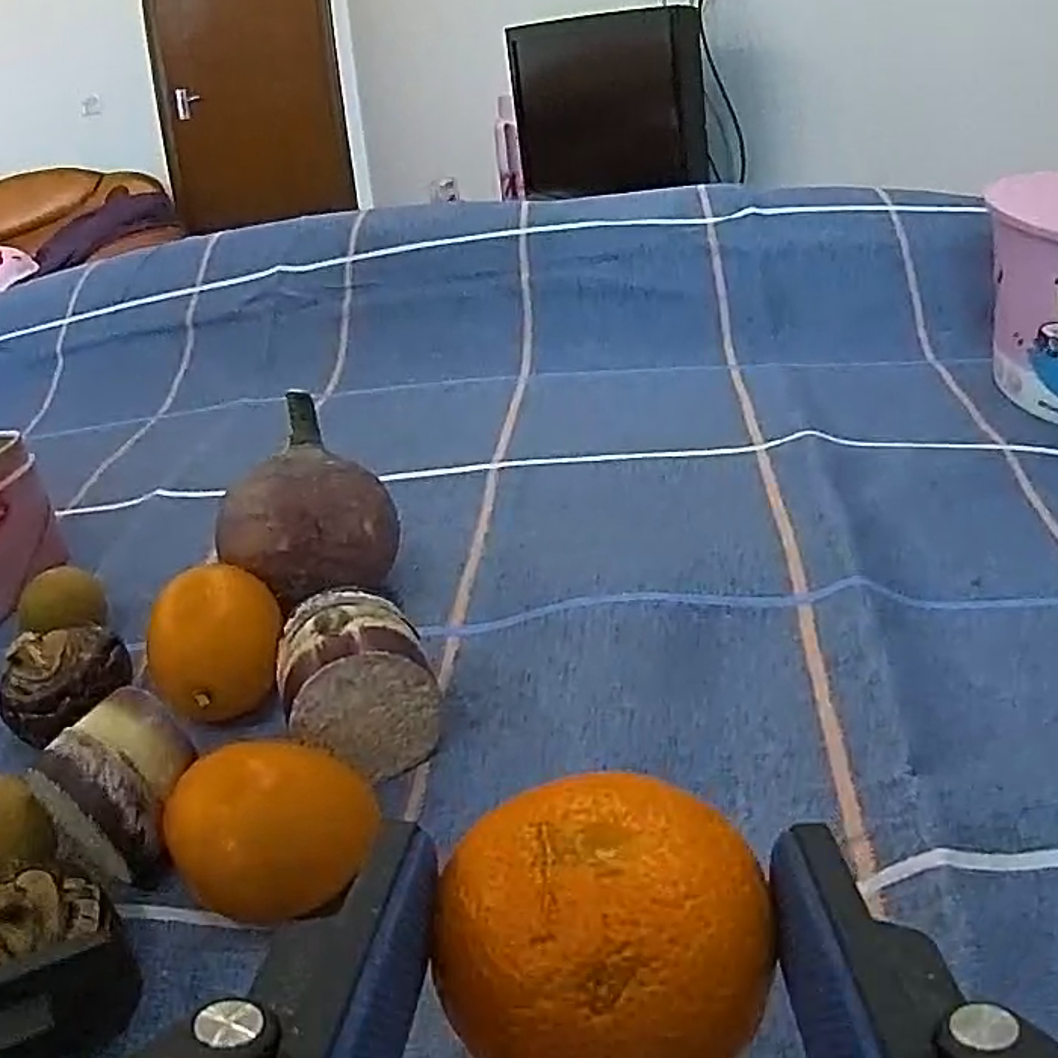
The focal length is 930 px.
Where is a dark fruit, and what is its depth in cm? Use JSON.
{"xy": [313, 523], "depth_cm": 22.6}
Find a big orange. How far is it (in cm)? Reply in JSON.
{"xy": [599, 912], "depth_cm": 10.3}
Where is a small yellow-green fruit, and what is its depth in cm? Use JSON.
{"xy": [61, 597], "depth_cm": 23.5}
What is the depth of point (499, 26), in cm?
232.4
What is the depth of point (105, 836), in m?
0.159
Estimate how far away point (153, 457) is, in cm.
35.8
